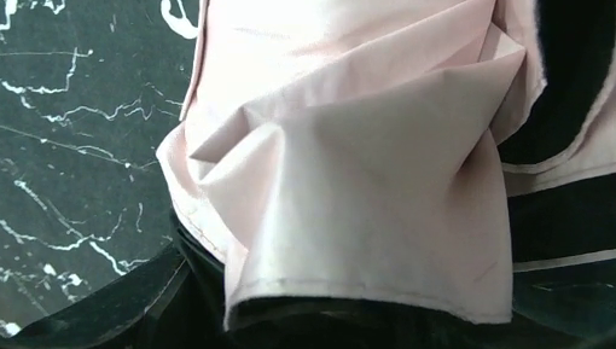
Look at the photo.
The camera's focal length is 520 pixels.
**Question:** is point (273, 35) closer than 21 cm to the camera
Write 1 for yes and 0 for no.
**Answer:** 1

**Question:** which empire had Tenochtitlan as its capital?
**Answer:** Tenochtitlan was the capital of the Aztec Empire.

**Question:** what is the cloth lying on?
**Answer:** A black marble-patterned surface.

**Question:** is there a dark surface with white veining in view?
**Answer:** Yes, on the left.

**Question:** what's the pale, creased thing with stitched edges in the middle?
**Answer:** It's a piece of light pink fabric.

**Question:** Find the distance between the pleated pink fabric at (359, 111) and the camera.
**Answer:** 8.5 cm

